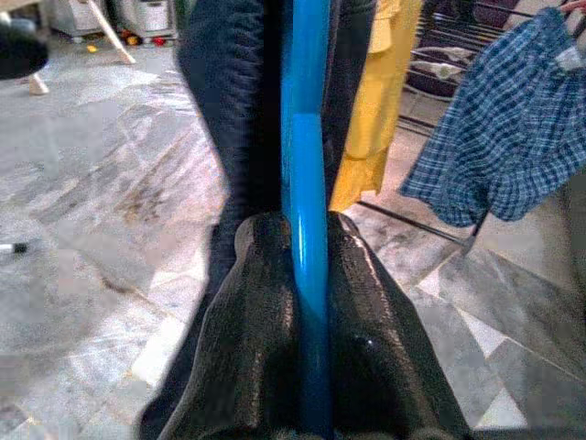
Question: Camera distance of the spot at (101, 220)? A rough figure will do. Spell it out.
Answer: one hundred ten centimetres

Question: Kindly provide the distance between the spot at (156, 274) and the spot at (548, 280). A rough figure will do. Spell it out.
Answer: one hundred seventeen centimetres

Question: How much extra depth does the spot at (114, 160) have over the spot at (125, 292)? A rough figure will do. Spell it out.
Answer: thirty-nine centimetres

